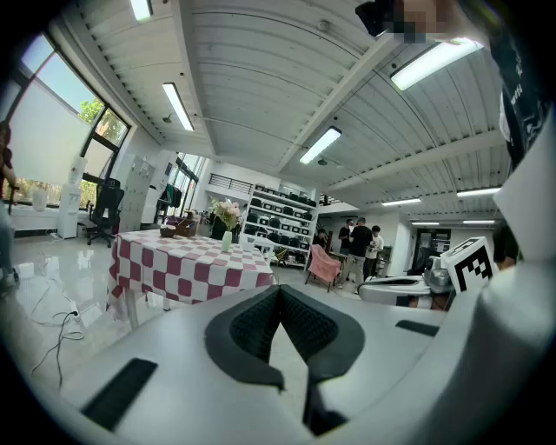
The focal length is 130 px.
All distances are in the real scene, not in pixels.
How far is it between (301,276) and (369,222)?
4367mm

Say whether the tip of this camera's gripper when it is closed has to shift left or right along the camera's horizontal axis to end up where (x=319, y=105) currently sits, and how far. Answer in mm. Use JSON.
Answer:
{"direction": "right", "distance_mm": 602}

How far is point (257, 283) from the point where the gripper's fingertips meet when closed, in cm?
51.1

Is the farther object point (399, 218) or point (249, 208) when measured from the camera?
point (399, 218)

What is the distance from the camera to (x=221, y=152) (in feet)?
11.048

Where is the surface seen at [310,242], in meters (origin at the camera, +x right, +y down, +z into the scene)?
(0.926, 0.585, 3.621)

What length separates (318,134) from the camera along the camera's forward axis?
2096 millimetres

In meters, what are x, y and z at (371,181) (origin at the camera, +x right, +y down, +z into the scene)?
(2.549, -1.123, 3.045)

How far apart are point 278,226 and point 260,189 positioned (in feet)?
3.528

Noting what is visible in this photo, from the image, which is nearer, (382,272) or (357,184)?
(357,184)

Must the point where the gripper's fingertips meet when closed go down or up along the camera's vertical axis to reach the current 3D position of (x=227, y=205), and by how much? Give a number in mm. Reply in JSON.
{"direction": "up", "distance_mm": 153}

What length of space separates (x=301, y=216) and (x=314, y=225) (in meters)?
0.460

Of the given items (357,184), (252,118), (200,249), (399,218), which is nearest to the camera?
(200,249)

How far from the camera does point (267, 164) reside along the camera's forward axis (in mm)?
3743

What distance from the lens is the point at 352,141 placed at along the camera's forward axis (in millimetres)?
2004

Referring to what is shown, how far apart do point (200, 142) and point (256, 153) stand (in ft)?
5.493

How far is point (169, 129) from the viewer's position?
241.5cm

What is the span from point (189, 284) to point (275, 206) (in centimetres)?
308.0

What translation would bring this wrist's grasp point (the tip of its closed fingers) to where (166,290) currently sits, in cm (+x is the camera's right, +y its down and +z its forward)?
(-50.4, 25.2, 32.8)

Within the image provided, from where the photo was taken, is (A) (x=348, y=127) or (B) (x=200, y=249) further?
(A) (x=348, y=127)

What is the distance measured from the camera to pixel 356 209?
482.4 centimetres

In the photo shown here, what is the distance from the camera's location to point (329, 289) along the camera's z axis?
2399 mm

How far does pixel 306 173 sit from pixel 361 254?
2.668 metres

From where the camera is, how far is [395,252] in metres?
4.109

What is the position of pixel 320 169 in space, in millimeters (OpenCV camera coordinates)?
(1165, -1447, 3377)

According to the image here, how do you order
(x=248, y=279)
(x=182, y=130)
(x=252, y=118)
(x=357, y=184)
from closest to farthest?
(x=248, y=279) < (x=252, y=118) < (x=182, y=130) < (x=357, y=184)

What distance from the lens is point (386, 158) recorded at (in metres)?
2.087
